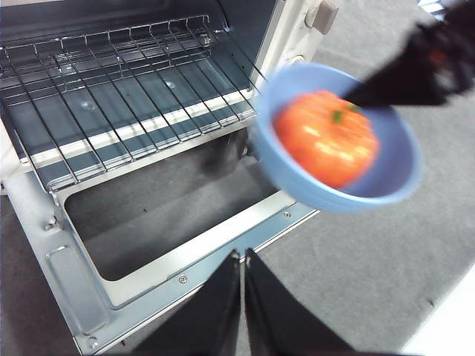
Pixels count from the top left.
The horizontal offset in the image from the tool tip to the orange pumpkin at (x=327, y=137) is 6.3 centimeters to the right.
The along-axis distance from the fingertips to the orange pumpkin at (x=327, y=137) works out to 13.2 centimeters.
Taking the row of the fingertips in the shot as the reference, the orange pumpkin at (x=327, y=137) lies above it.
